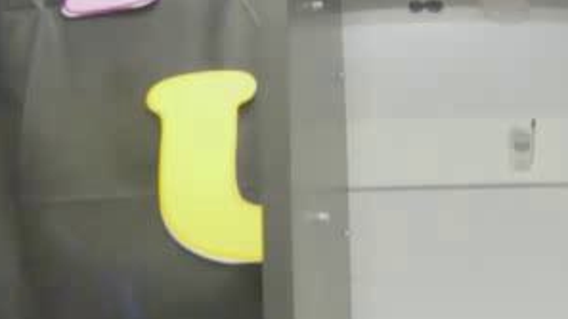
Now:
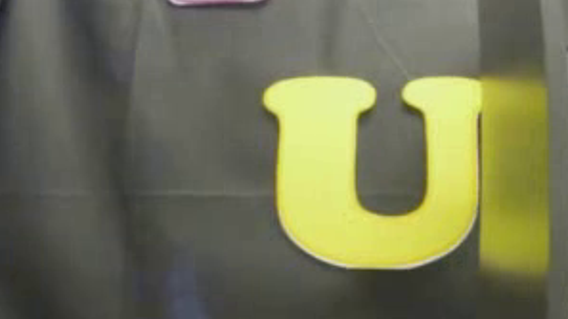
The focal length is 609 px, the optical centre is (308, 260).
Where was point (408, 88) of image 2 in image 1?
hidden
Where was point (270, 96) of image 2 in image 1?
[153, 96]
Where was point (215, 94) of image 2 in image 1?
[104, 99]
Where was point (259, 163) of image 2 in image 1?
[143, 163]
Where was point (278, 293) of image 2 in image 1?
[163, 291]
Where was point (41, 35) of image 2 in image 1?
out of view
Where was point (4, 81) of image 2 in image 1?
out of view
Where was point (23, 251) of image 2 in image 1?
out of view
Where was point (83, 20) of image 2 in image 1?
out of view
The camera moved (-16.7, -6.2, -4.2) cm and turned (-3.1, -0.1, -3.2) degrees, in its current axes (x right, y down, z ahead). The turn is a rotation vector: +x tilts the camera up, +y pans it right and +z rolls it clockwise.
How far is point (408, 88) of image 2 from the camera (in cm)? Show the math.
Match in image 1: hidden, so can't triangulate
Depth ≈ 91.1 cm
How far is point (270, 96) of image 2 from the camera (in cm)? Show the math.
Match in image 1: (153, 96)
Lens distortion: too large to triangulate
Depth ≈ 94.9 cm
